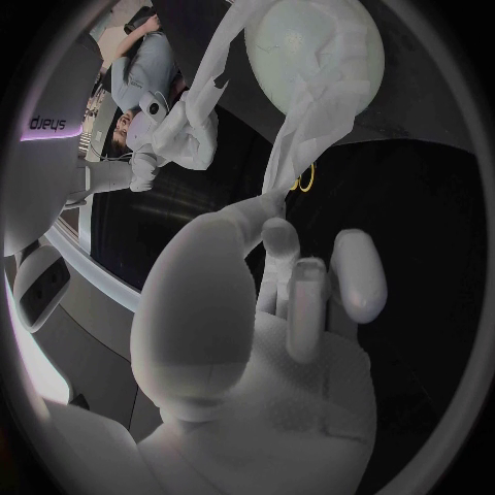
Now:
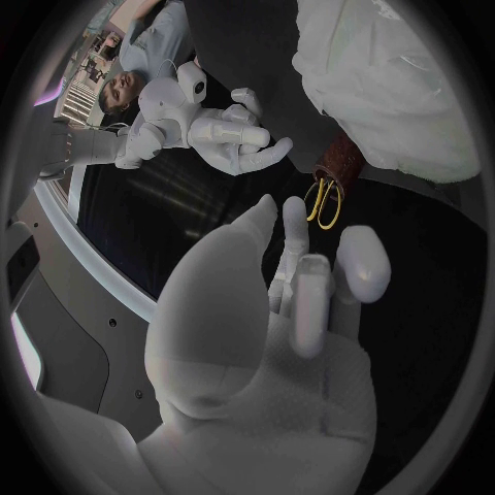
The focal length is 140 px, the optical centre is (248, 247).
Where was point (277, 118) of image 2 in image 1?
[257, 120]
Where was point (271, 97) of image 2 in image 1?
[249, 105]
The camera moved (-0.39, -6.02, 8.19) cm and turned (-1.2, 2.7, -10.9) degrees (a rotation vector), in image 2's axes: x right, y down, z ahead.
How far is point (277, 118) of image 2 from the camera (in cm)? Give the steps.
In image 1: (257, 120)
Lens distortion: too large to triangulate
Depth by eye ≈ 35.9 cm
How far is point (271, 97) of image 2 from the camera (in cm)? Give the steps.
In image 1: (249, 105)
Lens distortion: too large to triangulate
Depth by eye ≈ 30.8 cm
